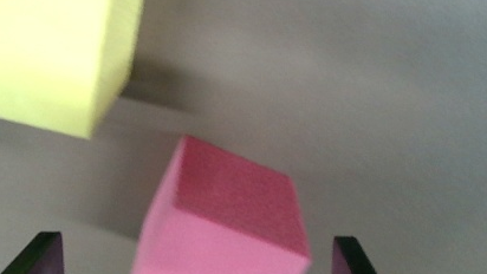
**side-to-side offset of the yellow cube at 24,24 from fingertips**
Left 5.5 centimeters

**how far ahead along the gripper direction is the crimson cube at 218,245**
1.5 centimeters

